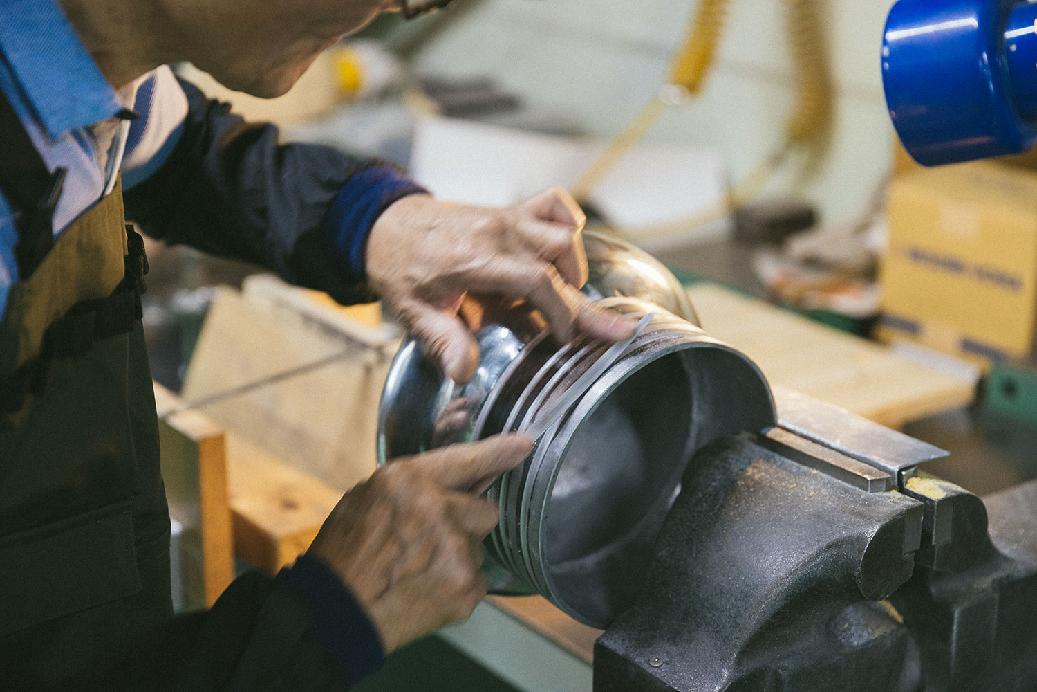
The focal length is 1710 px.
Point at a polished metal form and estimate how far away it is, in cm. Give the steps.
Pixel: (595, 438)
Edge pixels: (483, 544), (695, 317)
Apparent span = √((695 - 483)² + (544 - 317)²) = 311 px
Actual span ≈ 18.2 cm
Distance from the camera = focal length × actual span / apparent span = 1710 × 18.2 / 311 = 100.1 cm
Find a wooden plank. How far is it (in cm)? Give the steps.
Pixel: (829, 360)
Edge pixels: (688, 294), (966, 403)
Apparent span = √((966 - 688)² + (403 - 294)²) = 299 px
Actual span ≈ 27.6 cm
Distance from the camera = focal length × actual span / apparent span = 1710 × 27.6 / 299 = 157.8 cm
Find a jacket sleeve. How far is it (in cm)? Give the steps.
Pixel: (265, 201)
Edge pixels: (131, 136), (369, 230)
Apparent span = √((369 - 131)² + (230 - 136)²) = 256 px
Actual span ≈ 16.9 cm
Distance from the camera = focal length × actual span / apparent span = 1710 × 16.9 / 256 = 112.9 cm
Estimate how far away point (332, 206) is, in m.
1.100
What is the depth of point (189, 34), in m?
0.843
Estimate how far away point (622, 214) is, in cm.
217.7
